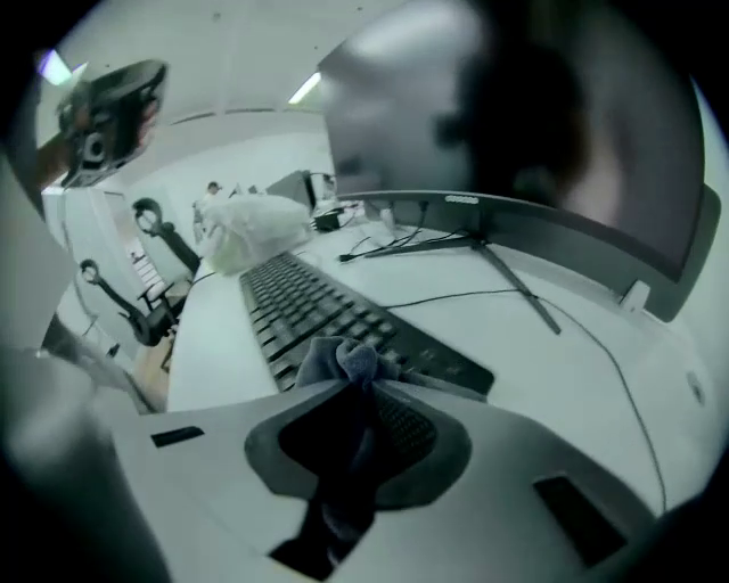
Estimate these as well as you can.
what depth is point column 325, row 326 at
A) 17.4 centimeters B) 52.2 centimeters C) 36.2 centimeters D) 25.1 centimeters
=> A
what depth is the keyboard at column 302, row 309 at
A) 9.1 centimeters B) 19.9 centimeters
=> B
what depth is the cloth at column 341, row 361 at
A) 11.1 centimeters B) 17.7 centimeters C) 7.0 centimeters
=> A
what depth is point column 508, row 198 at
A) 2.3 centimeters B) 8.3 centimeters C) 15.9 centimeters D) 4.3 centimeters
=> C
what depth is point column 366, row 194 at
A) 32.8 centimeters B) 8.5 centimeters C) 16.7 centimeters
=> A
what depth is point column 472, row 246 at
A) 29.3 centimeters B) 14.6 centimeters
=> A
